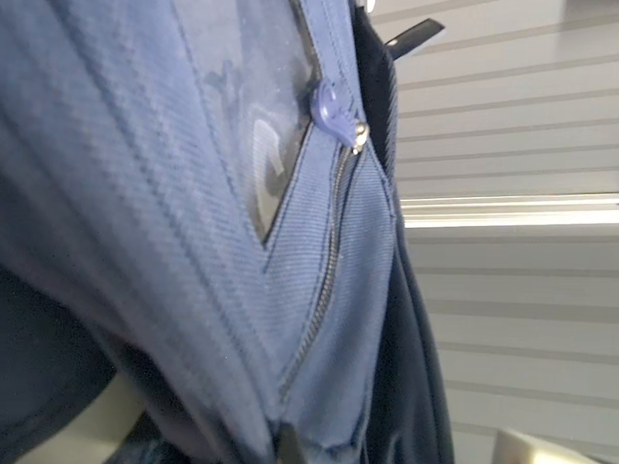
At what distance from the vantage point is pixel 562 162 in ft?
2.34

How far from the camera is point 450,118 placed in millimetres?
654

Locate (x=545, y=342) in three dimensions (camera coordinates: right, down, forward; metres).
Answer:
(0.357, 0.156, 0.738)

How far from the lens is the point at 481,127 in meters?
0.66

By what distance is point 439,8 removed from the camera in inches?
19.60

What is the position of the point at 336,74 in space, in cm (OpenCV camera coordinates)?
(0.9, -5.6, 16.5)

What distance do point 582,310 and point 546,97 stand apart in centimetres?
32.8

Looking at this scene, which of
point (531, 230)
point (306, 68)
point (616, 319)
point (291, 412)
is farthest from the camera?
point (531, 230)

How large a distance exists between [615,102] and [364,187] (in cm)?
57.8

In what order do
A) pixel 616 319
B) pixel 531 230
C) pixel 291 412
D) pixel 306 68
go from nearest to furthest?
1. pixel 291 412
2. pixel 306 68
3. pixel 616 319
4. pixel 531 230

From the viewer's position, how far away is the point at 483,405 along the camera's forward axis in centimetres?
72.8

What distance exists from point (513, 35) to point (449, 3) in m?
0.09

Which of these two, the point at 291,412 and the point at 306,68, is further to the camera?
the point at 306,68

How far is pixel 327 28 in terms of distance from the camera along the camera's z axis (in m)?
0.16

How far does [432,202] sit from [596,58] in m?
0.36

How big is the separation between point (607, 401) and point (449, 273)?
0.871 feet

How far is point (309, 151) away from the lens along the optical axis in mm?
139

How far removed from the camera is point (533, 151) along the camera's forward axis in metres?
0.69

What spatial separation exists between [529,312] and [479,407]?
0.534ft

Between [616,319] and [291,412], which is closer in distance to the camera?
[291,412]

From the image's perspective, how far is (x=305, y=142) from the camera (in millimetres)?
139

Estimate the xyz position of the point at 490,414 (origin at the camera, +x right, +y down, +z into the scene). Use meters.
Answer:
(0.266, 0.254, 0.720)
